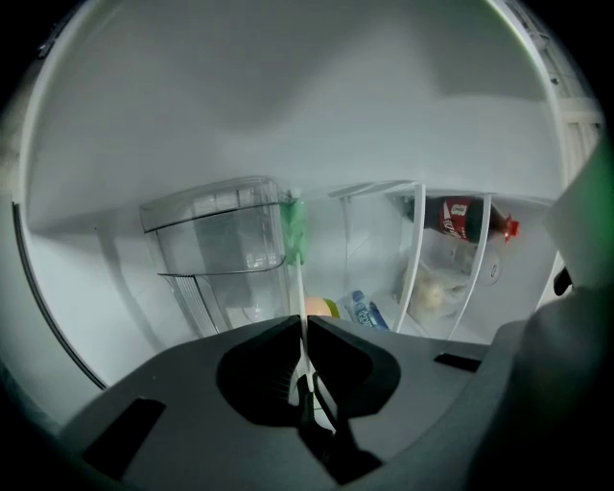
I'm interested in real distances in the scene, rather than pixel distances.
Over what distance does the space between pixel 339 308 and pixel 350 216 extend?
32.0 centimetres

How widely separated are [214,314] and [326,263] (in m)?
0.370

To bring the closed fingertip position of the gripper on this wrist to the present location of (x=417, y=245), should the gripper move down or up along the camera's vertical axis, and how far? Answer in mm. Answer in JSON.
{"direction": "up", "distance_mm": 51}

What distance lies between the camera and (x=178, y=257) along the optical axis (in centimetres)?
10.9

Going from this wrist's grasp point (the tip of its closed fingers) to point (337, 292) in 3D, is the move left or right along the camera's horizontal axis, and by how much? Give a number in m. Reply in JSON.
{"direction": "right", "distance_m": 0.106}

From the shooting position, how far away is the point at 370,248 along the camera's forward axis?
45.6cm

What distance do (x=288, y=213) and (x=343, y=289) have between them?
0.344 meters

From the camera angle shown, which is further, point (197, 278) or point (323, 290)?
point (323, 290)

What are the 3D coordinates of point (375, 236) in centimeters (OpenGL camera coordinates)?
(23.1, 2.4, -44.6)

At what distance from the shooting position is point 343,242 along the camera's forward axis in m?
0.445

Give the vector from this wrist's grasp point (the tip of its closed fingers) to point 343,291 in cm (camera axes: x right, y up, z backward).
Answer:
(13.0, -11.5, -38.3)

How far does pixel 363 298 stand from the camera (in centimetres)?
44.7

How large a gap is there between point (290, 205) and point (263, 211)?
0.185 metres

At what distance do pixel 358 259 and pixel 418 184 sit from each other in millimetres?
348

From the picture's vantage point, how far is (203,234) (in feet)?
0.348

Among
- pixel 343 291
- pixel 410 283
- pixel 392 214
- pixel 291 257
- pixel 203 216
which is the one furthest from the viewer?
pixel 343 291

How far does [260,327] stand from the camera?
8.4 centimetres

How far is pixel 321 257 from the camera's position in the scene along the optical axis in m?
0.454

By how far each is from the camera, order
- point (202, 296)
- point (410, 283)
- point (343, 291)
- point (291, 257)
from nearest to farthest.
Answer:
point (202, 296) < point (410, 283) < point (291, 257) < point (343, 291)

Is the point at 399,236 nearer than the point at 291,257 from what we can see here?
No

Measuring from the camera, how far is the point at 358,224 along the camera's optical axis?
43.2 centimetres

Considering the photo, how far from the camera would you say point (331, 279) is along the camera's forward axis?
476 millimetres

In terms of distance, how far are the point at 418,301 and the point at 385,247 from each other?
20.9 cm

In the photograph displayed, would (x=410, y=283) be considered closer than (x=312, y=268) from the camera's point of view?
Yes

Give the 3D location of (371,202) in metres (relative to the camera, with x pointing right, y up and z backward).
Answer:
(0.206, 0.127, -0.415)

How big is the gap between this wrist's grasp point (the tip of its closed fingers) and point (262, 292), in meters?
0.053

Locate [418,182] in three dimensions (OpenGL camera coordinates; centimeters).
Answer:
(13.5, 7.3, -13.9)
